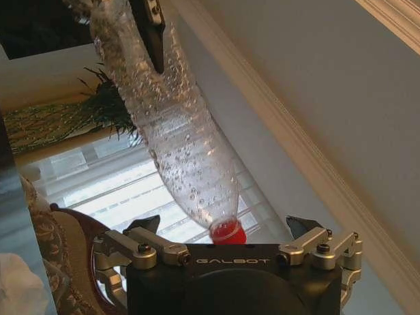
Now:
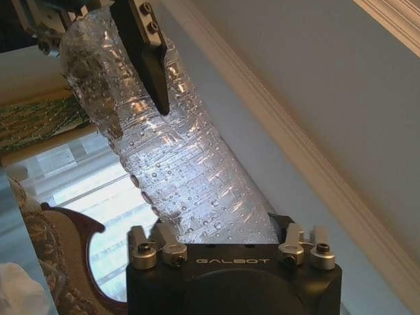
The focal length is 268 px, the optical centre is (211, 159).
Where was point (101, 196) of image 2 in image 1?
[110, 200]
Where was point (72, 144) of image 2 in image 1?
[85, 147]
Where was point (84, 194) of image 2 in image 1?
[93, 198]
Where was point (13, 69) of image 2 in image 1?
[34, 73]
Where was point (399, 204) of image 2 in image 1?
[415, 224]
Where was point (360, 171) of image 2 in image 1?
[374, 187]
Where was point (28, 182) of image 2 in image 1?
[40, 183]
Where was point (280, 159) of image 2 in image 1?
[291, 171]
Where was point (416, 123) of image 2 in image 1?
out of view
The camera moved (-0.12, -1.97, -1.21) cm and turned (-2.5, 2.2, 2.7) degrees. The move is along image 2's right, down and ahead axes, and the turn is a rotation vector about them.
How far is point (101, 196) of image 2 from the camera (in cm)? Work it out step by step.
Match in image 1: (110, 200)
Lens distortion: small
Corrected for the turn = (110, 200) rotated by (2.5, -2.2, -2.7) degrees = (101, 194)
Shift in y = 194 − 196 = -2 px, too small to triangulate
Estimated depth ≈ 251.0 cm
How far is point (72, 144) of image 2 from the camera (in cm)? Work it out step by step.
Match in image 1: (85, 147)
Lens distortion: small
Corrected for the turn = (85, 147) rotated by (2.5, -2.2, -2.7) degrees = (71, 141)
Shift in y = 141 − 144 = -3 px, too small to triangulate
Estimated depth ≈ 272.0 cm
